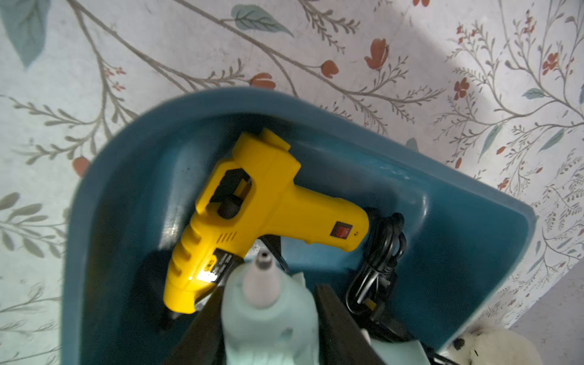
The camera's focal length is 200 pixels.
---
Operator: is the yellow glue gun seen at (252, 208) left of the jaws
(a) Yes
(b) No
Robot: a
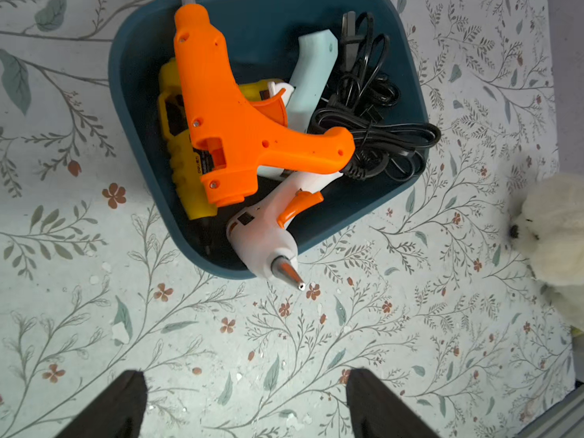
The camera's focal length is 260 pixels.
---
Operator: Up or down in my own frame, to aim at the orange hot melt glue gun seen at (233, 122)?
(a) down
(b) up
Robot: b
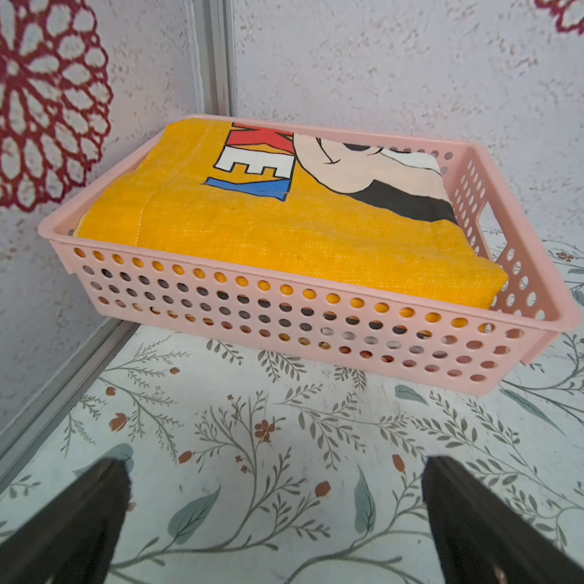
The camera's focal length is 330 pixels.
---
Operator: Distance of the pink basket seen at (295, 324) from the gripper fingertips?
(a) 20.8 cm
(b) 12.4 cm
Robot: b
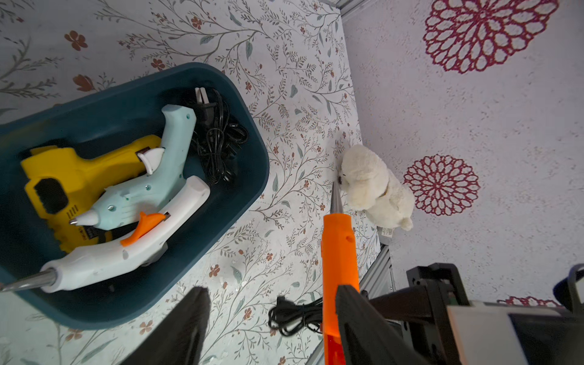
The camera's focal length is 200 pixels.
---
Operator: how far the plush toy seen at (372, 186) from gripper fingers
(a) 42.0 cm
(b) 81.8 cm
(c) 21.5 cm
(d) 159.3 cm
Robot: a
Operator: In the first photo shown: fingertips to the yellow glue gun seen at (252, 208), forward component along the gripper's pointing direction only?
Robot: 1.8 cm
